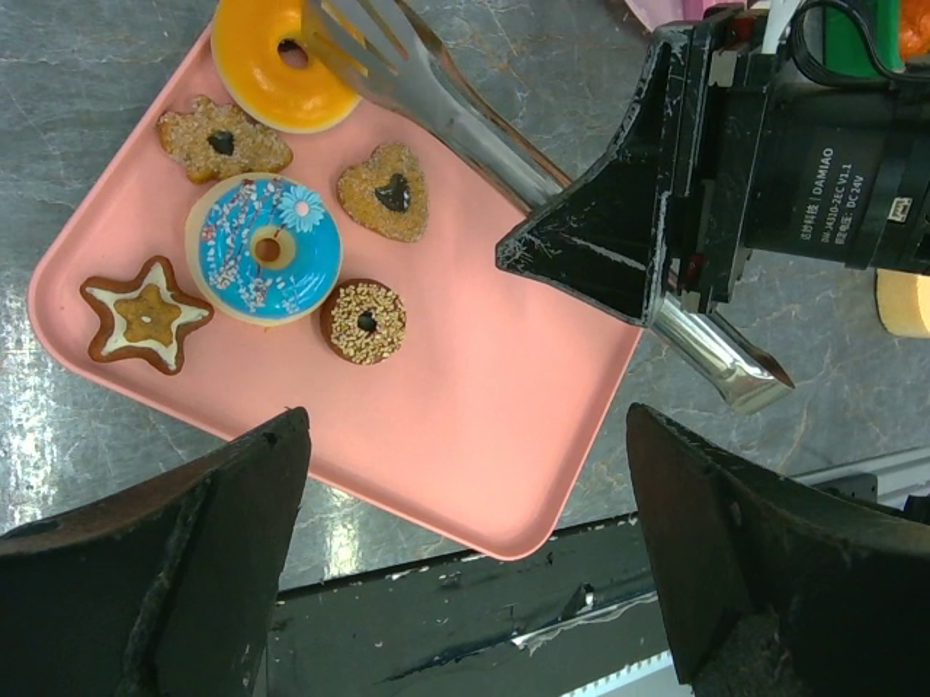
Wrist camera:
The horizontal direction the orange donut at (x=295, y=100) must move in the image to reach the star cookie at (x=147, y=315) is left.
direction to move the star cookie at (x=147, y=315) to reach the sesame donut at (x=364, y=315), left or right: right
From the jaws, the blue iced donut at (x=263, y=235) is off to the left as seen in the photo.
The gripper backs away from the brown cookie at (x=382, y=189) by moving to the right.
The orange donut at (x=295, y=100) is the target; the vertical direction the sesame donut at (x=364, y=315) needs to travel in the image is up.
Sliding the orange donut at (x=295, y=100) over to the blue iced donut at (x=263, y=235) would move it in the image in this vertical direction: down.
